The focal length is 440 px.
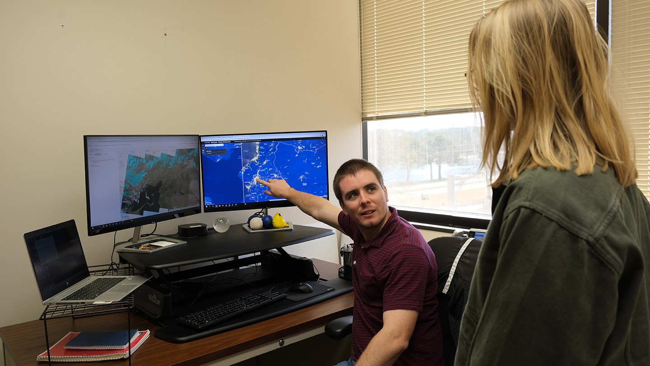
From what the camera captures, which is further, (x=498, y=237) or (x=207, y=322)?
(x=207, y=322)

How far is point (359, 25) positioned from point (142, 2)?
59.8 inches

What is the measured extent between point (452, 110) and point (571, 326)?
226 centimetres

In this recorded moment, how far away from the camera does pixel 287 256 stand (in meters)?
2.16

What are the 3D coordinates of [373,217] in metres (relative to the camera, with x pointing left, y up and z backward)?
(-0.18, -0.12, -1.58)

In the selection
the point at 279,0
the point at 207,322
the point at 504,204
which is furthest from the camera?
the point at 279,0

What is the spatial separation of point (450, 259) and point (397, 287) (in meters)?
0.22

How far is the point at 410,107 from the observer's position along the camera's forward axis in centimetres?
292

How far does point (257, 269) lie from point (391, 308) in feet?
3.32

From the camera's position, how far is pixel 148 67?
220 centimetres

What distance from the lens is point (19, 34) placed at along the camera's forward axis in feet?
6.05

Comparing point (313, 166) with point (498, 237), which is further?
point (313, 166)

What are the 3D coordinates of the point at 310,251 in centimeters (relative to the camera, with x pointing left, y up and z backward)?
(9, -43, -276)

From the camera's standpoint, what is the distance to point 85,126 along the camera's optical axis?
202 cm

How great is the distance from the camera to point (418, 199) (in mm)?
2982

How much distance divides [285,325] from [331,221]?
0.56 m

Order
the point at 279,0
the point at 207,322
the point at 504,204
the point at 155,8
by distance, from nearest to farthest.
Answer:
the point at 504,204
the point at 207,322
the point at 155,8
the point at 279,0

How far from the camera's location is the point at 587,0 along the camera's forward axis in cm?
220

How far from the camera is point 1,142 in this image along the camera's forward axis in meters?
1.81

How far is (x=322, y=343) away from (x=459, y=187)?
130 centimetres

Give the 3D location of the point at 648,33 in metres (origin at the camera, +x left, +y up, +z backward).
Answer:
(-1.47, 0.68, -2.00)

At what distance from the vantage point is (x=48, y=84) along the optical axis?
1917 mm

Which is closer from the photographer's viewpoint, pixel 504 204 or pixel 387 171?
pixel 504 204
